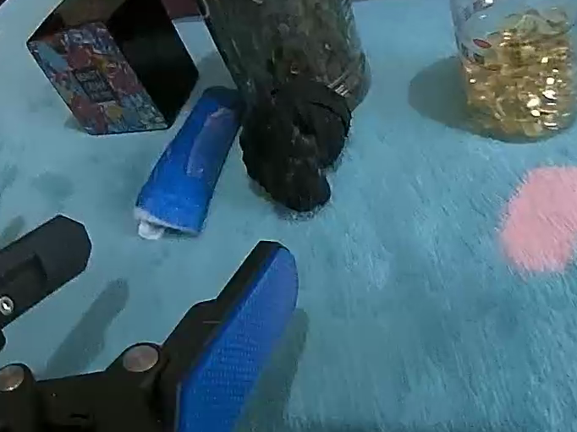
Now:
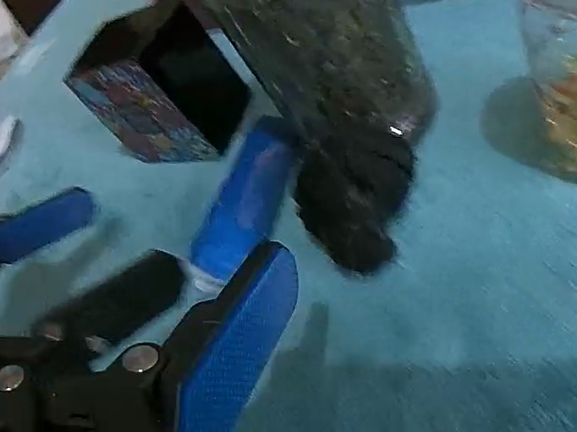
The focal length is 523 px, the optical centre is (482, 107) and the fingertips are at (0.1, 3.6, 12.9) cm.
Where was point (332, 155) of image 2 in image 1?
[280, 102]
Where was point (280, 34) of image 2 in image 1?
out of view
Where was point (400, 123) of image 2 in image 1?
[339, 87]
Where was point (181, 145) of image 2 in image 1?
[130, 114]
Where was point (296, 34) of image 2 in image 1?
out of view
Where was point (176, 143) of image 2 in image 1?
[126, 111]
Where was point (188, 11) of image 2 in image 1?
out of view
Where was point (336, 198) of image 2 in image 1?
[282, 134]
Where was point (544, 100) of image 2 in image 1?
[466, 62]
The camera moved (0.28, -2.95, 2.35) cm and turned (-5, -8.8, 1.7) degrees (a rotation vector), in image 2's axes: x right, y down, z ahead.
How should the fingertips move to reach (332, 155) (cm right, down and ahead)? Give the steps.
In image 1: (280, 102)
Lens distortion: small
Without the rotation = (280, 102) rotated by (5, 8.8, -1.7) degrees = (366, 62)
Disparity in y = 62 - 155 = -93 px
Pixels from centre = 62 - 107 = -45 px
Depth = (focal length * move down - pixels from centre * move ahead) / disparity = (523 * (-2.95) - (-45) * 2.35) / (-93) = (-1542.85 - (-105.75)) / (-93) = -1437.1 / (-93) = 15.5 cm
Right of the camera ~ -4.6 cm
Down from the camera ~ 1.5 cm
Offset = (right, down, depth) - fingertips = (-4.6, 1.5, 15.5) - (0.1, 3.6, 12.9) = (-4.7, -2.1, 2.6) cm
If I closed now, would that point be between the fingertips? no
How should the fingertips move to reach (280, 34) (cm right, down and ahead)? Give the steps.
In image 1: out of view, so can't triangulate
Depth by eye ~ 14.4 cm
Right of the camera ~ -5.9 cm
Down from the camera ~ -2.2 cm
Offset = (right, down, depth) - fingertips = (-5.9, -2.2, 14.4) - (0.1, 3.6, 12.9) = (-6.0, -5.8, 1.5) cm
If I closed now, would that point be between the fingertips? no
